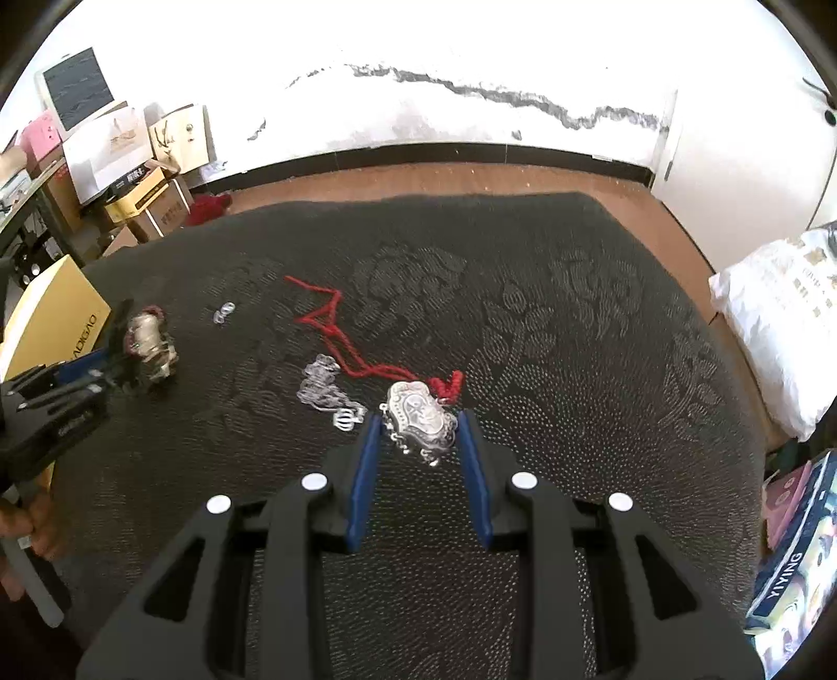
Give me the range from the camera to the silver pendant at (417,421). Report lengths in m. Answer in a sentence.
From where the picture was taken, the silver pendant at (417,421) is about 0.115 m away.
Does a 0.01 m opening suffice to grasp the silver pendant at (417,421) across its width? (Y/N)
N
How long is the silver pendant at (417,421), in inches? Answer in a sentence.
The estimate for the length of the silver pendant at (417,421) is 1.3 in.
